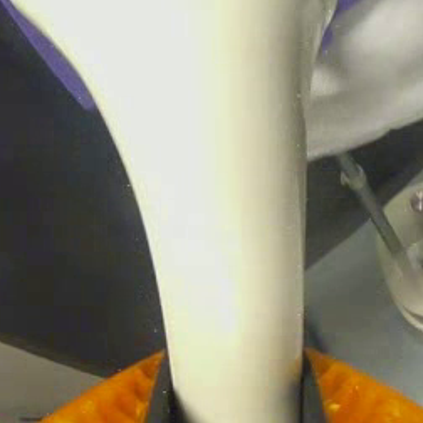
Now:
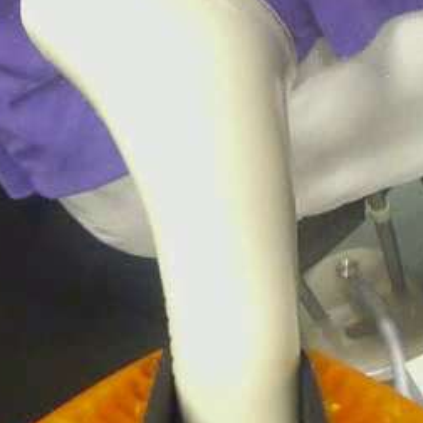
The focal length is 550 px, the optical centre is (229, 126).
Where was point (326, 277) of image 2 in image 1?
[402, 211]
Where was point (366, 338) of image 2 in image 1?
out of view
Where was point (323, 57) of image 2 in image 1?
out of view
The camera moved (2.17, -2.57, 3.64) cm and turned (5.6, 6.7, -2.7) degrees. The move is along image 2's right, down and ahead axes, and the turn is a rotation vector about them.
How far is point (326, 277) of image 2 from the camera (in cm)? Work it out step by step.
Match in image 1: (402, 211)
Lens distortion: too large to triangulate
Depth ≈ 102.2 cm
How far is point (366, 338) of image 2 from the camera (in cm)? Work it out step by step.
Match in image 1: out of view, so can't triangulate
Depth ≈ 90.6 cm
